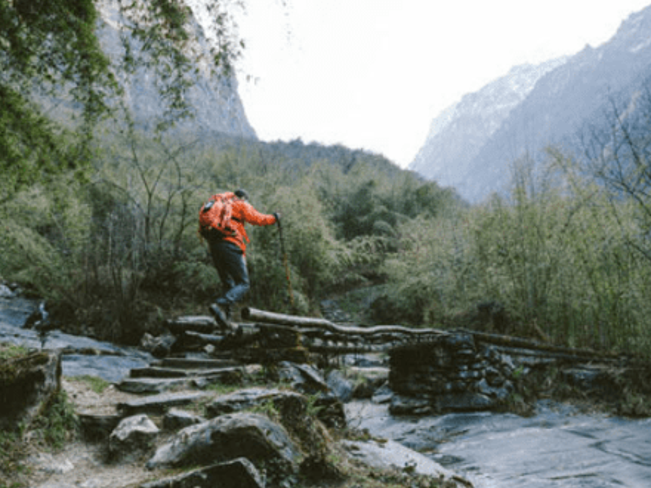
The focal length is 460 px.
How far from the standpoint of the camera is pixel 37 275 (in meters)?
11.8

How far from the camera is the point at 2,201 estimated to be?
5.94 metres

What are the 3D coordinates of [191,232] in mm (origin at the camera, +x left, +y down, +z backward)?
(4355, -354, -14858)

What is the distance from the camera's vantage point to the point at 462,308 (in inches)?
440

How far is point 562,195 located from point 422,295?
219 inches

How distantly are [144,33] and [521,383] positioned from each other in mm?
8075

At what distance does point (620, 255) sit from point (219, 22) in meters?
7.32

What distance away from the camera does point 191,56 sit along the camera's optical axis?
163 inches

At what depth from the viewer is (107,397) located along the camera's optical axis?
4.40 m

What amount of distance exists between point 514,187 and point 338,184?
58.8ft

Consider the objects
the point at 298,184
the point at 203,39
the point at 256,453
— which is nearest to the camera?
the point at 256,453

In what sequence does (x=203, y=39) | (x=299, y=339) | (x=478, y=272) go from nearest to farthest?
(x=203, y=39)
(x=299, y=339)
(x=478, y=272)

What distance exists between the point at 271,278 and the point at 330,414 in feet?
30.0

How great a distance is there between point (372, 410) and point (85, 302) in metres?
7.09

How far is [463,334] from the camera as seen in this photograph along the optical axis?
26.8ft

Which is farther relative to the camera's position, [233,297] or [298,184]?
[298,184]

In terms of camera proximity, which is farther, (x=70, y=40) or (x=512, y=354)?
(x=512, y=354)

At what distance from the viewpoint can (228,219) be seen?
19.6 feet

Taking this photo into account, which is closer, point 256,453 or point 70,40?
point 256,453

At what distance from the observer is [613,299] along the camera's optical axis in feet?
26.6

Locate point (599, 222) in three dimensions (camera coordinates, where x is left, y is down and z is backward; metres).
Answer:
(-4.83, -0.37, -8.28)

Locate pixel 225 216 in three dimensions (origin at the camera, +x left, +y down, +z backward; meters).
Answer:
(1.31, -0.35, -5.98)

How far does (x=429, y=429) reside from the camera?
22.7 feet
